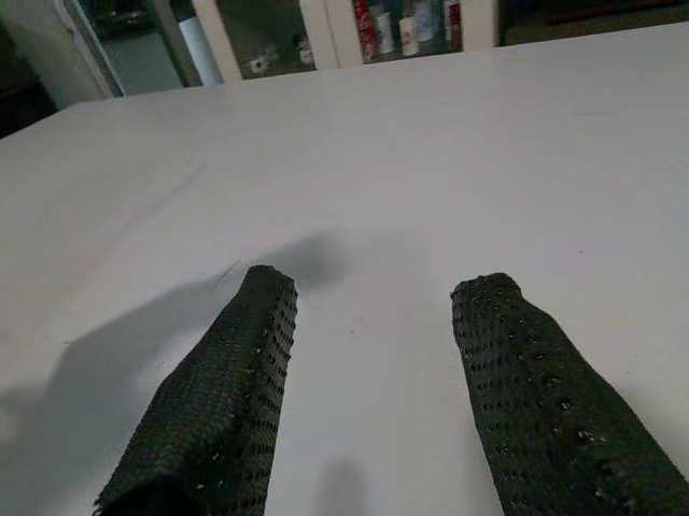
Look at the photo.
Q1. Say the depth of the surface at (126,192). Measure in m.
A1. 0.47 m

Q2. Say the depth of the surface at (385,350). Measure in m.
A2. 0.21 m

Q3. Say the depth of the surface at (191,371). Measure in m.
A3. 0.06 m

